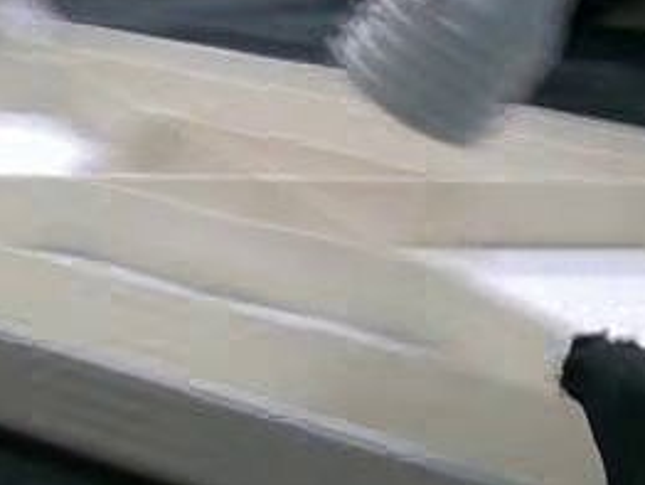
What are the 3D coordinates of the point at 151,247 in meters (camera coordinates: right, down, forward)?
(-0.063, 0.002, 0.359)

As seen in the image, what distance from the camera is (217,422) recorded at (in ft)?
0.814

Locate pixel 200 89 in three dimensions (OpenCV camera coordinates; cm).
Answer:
(-6.3, -7.7, 51.0)

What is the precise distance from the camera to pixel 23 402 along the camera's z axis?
0.261 meters

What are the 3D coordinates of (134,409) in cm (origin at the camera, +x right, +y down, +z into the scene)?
(-4.9, 4.4, 25.3)

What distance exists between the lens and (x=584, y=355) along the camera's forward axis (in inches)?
4.28

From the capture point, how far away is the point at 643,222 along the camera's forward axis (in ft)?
1.474

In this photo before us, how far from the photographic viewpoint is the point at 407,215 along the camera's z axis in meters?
0.416

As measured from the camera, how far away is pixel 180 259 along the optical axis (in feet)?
1.175

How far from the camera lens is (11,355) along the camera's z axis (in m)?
0.257

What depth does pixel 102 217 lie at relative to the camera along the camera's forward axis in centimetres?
36.1

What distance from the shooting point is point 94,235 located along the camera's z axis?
14.23 inches
